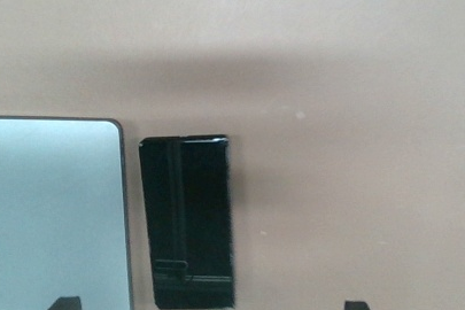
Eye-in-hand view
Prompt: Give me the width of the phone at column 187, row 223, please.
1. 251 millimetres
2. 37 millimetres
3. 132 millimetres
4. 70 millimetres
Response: 4.

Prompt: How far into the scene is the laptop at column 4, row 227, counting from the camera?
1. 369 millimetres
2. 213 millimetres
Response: 1.

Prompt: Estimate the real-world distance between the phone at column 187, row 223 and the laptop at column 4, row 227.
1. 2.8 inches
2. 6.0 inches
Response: 2.

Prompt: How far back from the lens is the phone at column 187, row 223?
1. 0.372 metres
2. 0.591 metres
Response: 1.

